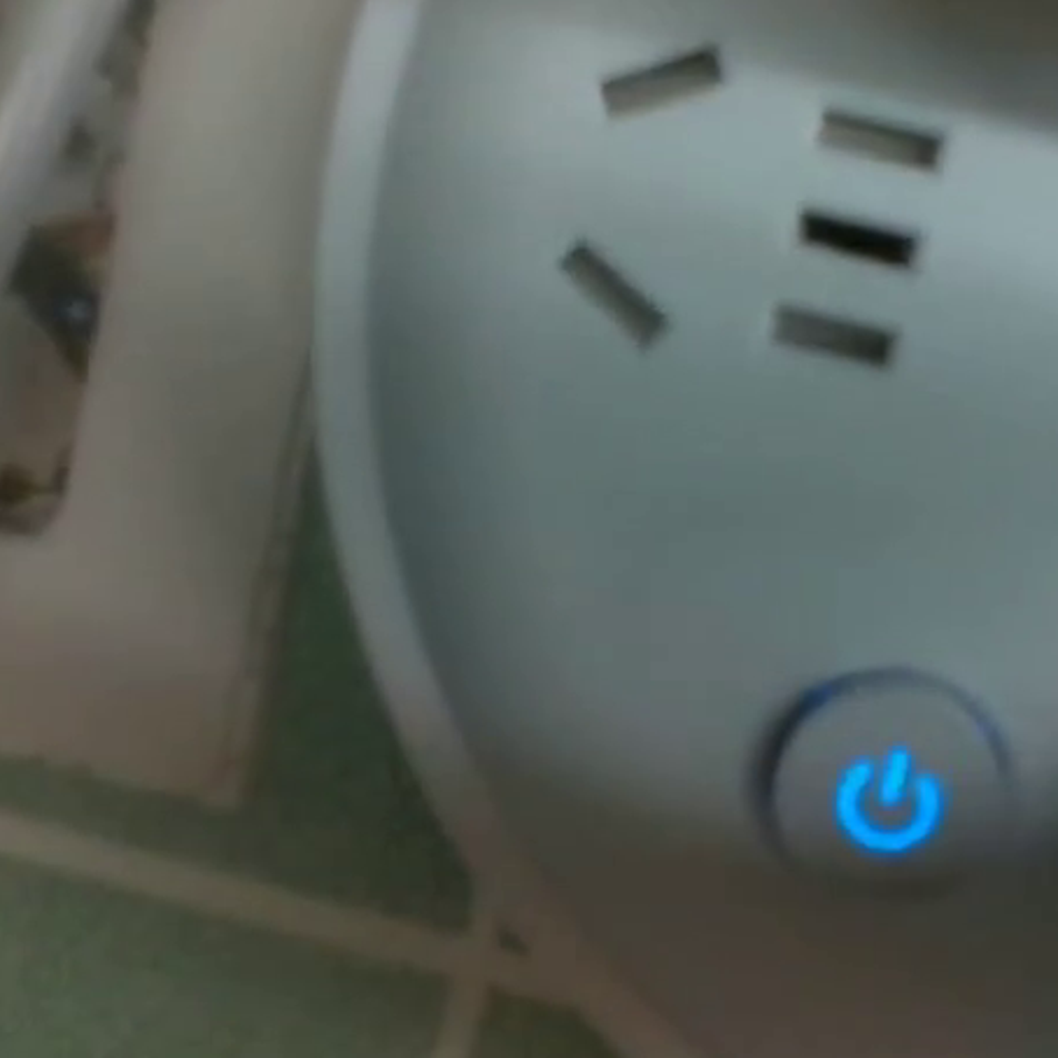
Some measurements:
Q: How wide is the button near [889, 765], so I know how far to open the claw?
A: around 1.5 centimetres
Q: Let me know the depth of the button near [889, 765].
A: around 13.4 centimetres
